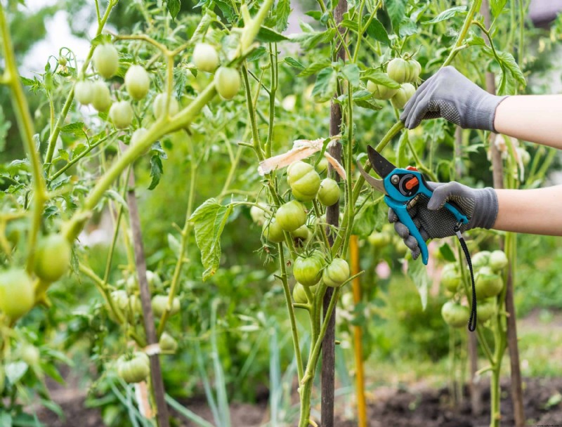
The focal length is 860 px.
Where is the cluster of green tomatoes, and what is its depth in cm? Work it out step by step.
Pixel: (305, 228)
Edge pixels: (297, 162), (308, 301)
Size in the image = sqrt((308 - 297)^2 + (301 - 162)^2) = 139 px
Actual size ≈ 19.6 cm
Distance from the camera = focal length * actual size / size in the image = 860 * 19.6 / 139 = 121.3 cm
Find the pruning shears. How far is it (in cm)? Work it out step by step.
Pixel: (403, 193)
Edge pixels: (367, 147), (458, 225)
Size in the image = sqrt((458 - 367)^2 + (225 - 147)^2) = 120 px
Actual size ≈ 18.7 cm
Distance from the camera = focal length * actual size / size in the image = 860 * 18.7 / 120 = 134.0 cm
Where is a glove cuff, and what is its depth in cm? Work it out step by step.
Pixel: (485, 208)
Edge pixels: (480, 227), (489, 187)
Size in the image = sqrt((489 - 480)^2 + (227 - 187)^2) = 41 px
Actual size ≈ 7.1 cm
Distance from the camera = focal length * actual size / size in the image = 860 * 7.1 / 41 = 148.9 cm
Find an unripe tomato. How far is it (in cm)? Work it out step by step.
Pixel: (53, 258)
Edge pixels: (46, 281), (59, 234)
Size in the image = sqrt((59 - 46)^2 + (281 - 234)^2) = 49 px
Actual size ≈ 5.0 cm
Distance from the camera = focal length * actual size / size in the image = 860 * 5.0 / 49 = 87.8 cm
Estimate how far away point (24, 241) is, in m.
0.91
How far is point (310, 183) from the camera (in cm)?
118.0
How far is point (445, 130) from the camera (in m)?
1.57
